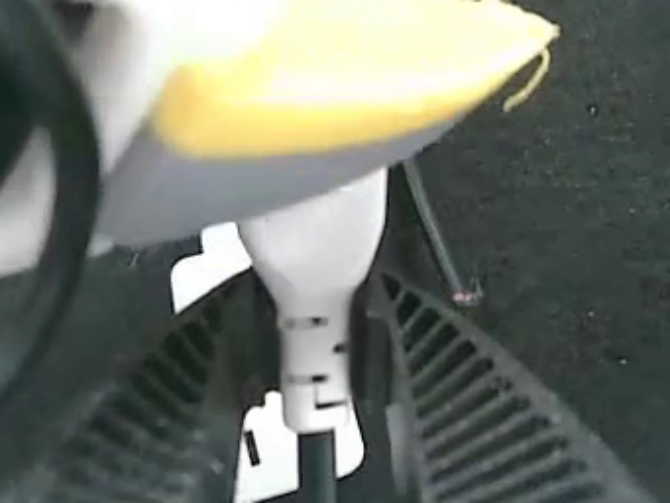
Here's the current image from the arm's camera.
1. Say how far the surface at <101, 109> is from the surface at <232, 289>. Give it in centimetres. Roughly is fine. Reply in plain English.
I'd say 5 centimeters.
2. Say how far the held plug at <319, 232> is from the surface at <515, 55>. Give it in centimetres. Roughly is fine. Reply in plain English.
I'd say 3 centimeters.
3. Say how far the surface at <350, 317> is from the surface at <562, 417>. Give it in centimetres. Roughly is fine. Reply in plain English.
I'd say 4 centimeters.
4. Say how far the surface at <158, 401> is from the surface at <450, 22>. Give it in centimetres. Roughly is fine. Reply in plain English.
I'd say 6 centimeters.
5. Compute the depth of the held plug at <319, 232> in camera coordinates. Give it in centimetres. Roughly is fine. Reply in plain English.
The held plug at <319, 232> sits about 12 centimeters away.
